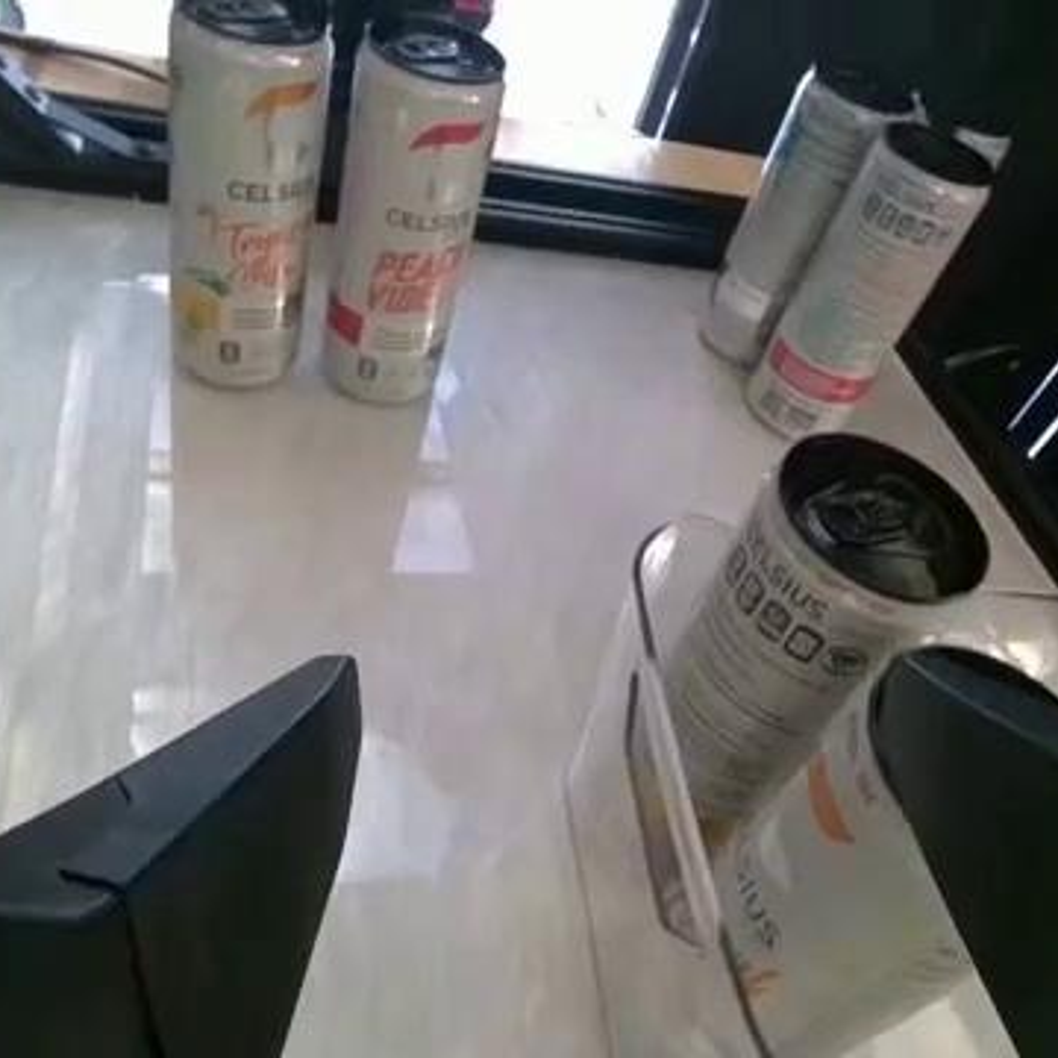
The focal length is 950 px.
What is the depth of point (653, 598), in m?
0.275
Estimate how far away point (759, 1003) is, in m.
0.215
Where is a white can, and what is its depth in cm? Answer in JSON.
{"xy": [248, 57], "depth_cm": 32.1}
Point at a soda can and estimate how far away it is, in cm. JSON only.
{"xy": [841, 113], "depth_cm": 44.5}
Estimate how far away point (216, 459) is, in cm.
39.9
